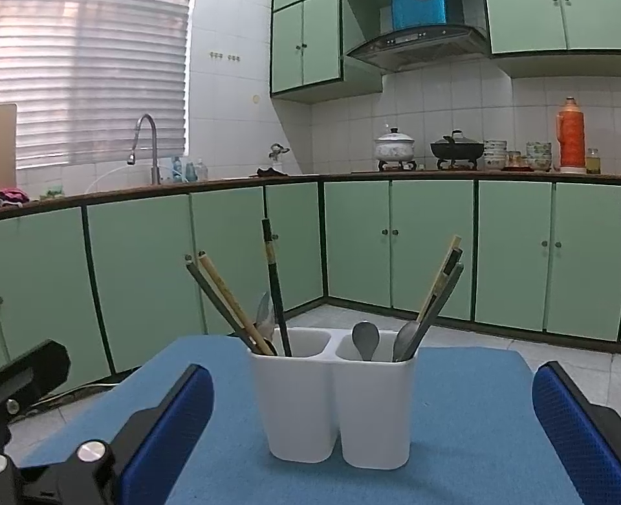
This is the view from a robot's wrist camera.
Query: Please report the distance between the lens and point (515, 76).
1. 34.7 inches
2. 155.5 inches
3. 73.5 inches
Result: 3
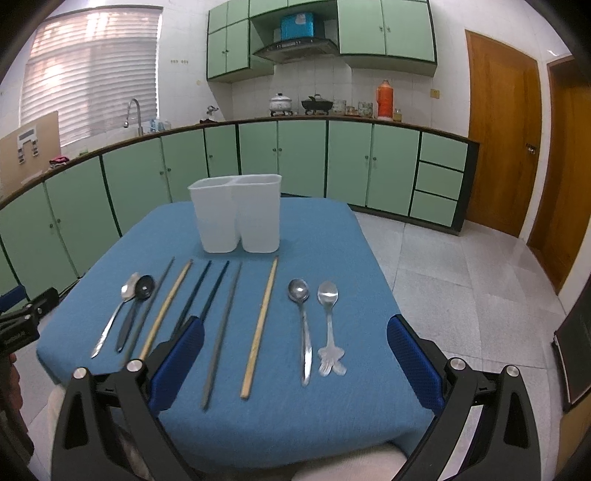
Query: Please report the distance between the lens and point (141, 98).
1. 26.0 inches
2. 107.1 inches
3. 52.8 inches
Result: 3
